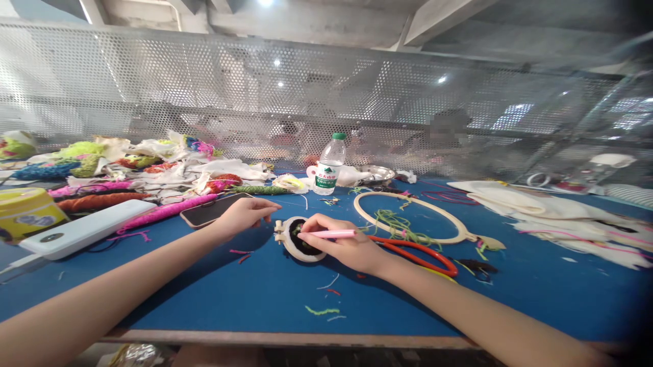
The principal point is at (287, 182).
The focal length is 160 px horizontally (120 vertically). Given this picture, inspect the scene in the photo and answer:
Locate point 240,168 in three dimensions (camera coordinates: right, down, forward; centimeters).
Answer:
(-16.0, -6.4, 55.5)

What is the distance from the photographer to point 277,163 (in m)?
0.750

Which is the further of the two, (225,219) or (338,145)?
(338,145)

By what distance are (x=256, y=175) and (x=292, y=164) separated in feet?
0.844

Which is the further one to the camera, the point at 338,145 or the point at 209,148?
the point at 209,148

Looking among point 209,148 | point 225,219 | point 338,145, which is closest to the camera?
point 225,219

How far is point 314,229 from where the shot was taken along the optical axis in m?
0.253

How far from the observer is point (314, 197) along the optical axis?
1.505ft

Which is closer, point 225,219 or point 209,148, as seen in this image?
point 225,219

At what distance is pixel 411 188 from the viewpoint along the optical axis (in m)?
0.592

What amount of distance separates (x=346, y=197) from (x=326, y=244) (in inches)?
11.46

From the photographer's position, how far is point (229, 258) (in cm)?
24.6

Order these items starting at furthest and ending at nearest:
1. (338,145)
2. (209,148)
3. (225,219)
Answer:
1. (209,148)
2. (338,145)
3. (225,219)

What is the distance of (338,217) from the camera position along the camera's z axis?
1.228ft

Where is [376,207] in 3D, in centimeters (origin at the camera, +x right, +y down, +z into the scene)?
(23.3, 8.7, 42.4)

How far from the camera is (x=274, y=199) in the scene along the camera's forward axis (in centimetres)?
42.8

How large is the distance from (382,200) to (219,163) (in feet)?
1.729

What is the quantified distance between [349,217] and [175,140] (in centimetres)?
60.8

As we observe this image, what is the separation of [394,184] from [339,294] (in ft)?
1.837

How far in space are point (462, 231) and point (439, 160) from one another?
0.885m

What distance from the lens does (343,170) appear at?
553 millimetres

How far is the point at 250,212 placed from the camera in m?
0.256

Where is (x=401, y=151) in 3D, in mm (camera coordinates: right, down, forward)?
(883, -324, 1255)
